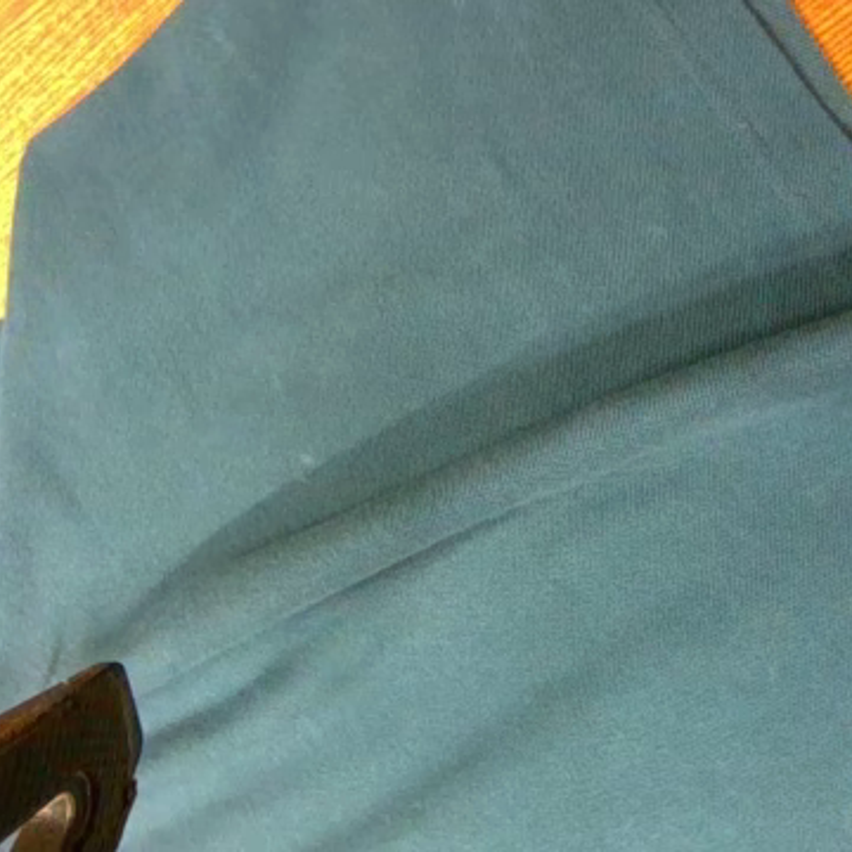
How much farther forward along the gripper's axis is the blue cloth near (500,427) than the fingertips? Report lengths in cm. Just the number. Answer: 14.3
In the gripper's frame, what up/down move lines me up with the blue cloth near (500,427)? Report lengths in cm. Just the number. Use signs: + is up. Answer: -2.8
